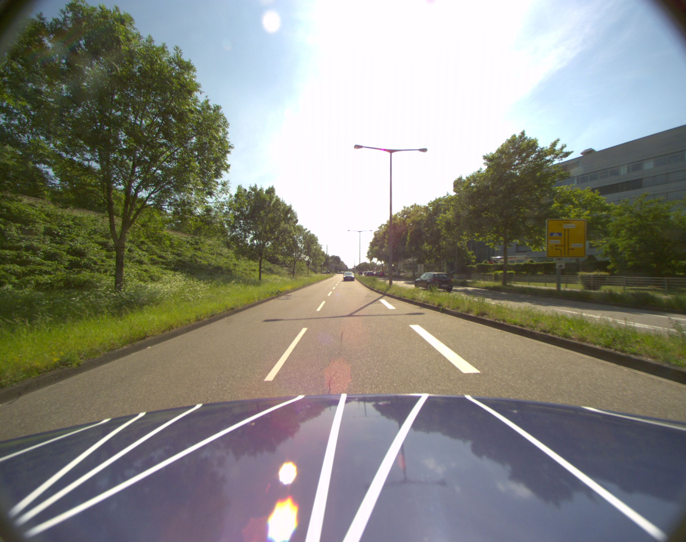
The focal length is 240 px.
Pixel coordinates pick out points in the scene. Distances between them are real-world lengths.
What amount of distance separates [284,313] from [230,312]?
197 centimetres

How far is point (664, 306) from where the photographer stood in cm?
987

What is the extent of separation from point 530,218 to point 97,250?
29.5m

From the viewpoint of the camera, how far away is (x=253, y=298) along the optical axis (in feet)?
38.7

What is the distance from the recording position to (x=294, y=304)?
1241 cm

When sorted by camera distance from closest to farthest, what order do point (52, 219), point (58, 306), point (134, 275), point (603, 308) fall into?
point (58, 306), point (603, 308), point (134, 275), point (52, 219)

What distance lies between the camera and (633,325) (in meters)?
7.46

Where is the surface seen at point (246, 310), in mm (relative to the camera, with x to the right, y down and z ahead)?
(-4090, 1552, 10051)

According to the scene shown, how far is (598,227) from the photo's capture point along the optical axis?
1478 inches

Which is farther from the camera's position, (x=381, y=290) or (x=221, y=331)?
(x=381, y=290)

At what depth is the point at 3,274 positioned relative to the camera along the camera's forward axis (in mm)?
8702

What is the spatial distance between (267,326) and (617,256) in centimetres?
3744

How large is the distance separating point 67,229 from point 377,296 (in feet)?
58.0

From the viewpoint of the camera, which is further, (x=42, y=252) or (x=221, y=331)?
(x=42, y=252)

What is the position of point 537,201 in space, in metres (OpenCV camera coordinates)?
(16.86, -6.36, 21.06)

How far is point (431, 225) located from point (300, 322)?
32.1 metres

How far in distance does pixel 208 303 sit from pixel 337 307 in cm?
567

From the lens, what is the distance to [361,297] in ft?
47.7

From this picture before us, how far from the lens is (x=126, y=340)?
193 inches

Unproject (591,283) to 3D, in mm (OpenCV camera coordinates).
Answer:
(23162, 946, 22591)

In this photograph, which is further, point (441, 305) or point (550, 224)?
point (550, 224)

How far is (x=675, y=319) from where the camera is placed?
8961mm

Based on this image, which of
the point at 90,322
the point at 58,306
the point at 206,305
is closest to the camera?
the point at 90,322
